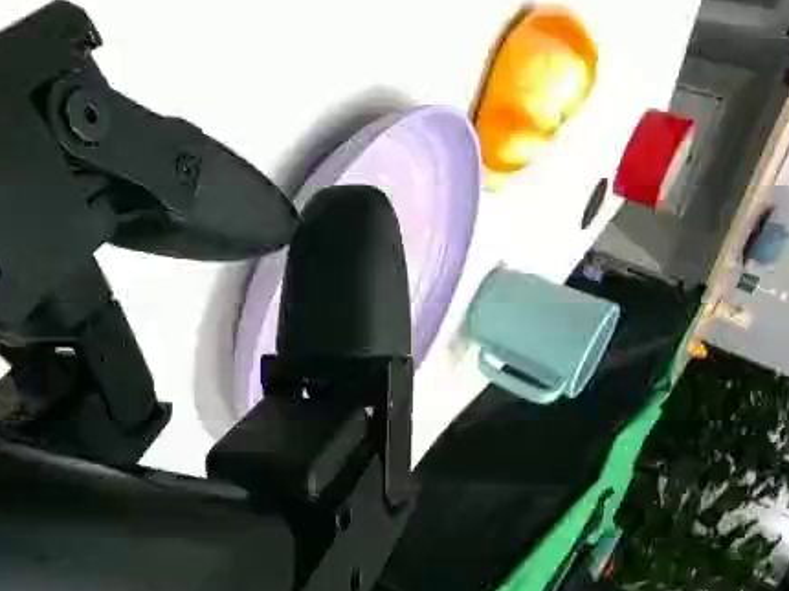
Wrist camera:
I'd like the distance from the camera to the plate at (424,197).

approx. 392 millimeters

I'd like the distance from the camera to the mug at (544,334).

approx. 529 millimeters

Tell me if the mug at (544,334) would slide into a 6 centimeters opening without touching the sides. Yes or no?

no

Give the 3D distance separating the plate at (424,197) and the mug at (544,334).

approx. 189 millimeters

